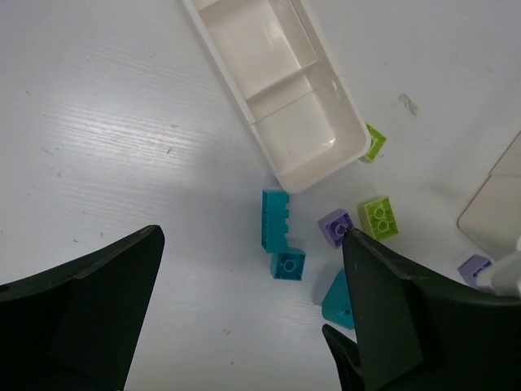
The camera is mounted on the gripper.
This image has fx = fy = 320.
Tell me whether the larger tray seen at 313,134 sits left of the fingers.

No

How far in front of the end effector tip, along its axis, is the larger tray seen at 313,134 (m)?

~0.197 meters

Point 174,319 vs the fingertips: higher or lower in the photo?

Lower

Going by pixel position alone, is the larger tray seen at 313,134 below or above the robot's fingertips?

Above

